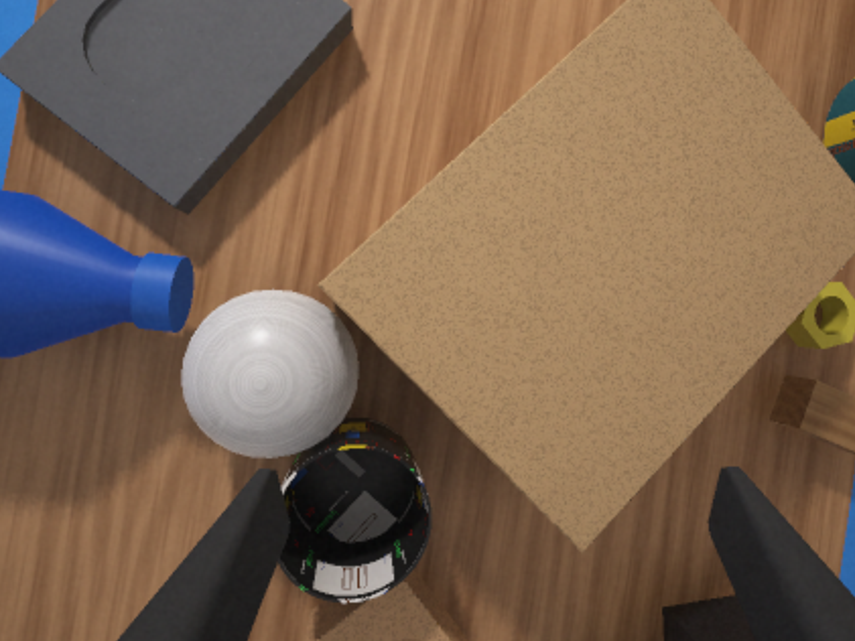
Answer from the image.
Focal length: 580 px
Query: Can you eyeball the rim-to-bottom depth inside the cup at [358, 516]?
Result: around 5.1 cm
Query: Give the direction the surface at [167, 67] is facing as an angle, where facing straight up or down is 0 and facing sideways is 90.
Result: around 0°
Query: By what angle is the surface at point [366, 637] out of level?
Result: around 0°
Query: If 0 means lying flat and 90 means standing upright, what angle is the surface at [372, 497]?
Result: around 0°
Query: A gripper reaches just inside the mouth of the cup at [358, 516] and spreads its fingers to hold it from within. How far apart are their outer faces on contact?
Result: around 5.7 cm
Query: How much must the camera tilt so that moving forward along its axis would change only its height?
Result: around 7°
